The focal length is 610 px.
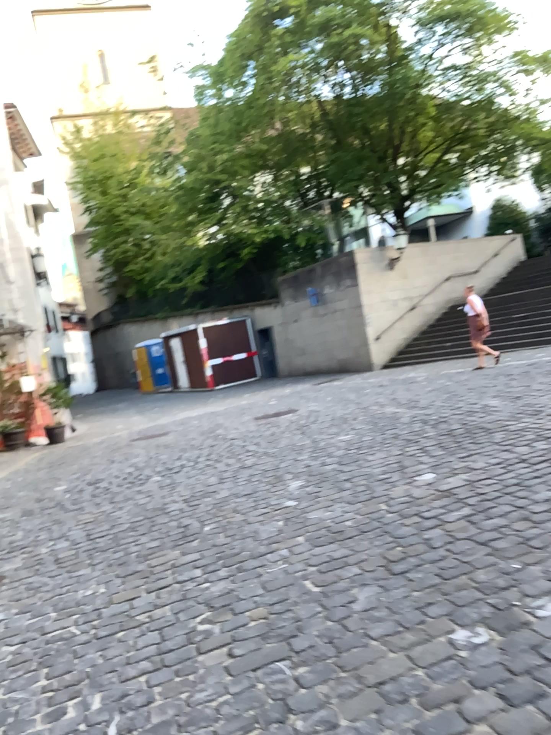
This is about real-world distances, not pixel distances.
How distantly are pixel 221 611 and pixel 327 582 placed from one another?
52 cm

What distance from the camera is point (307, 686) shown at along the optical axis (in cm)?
219

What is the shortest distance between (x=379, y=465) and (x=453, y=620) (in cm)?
259

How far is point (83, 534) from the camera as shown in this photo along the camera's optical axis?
4.72 m

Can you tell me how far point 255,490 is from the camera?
4.94 m

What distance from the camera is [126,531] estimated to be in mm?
4539

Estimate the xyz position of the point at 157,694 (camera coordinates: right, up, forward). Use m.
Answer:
(-0.44, -1.27, 2.33)

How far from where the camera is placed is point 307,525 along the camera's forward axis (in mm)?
3877

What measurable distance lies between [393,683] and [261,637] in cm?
67

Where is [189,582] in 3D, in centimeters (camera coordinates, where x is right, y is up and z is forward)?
(-46, -120, 332)

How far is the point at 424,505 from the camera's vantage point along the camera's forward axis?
12.4ft

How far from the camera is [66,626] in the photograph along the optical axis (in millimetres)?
3107

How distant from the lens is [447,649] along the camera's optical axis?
2225mm

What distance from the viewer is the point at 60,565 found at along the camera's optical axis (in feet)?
13.5

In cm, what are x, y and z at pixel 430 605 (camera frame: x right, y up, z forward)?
(65, -102, 255)
